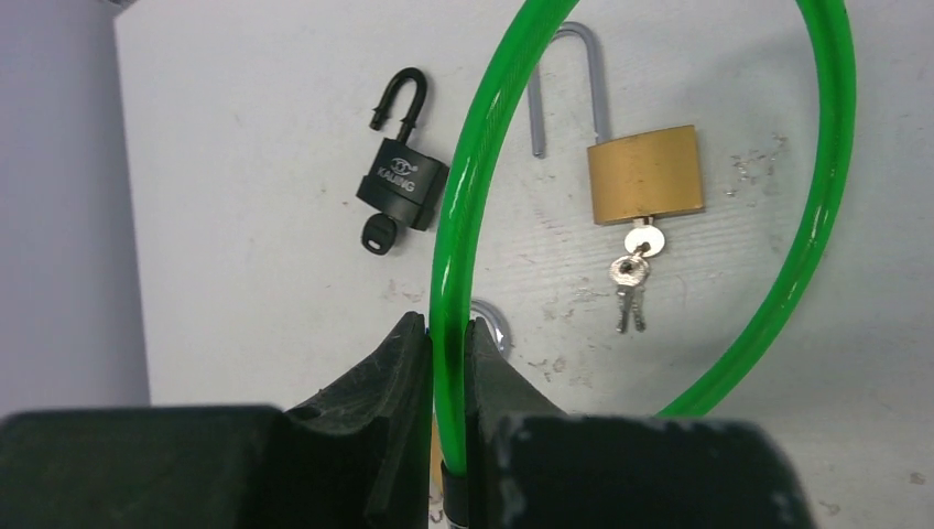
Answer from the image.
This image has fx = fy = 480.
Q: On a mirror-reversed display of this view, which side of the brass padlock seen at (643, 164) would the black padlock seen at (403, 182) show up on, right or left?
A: Right.
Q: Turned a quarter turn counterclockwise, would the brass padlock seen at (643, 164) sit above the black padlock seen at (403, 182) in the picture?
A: Yes.
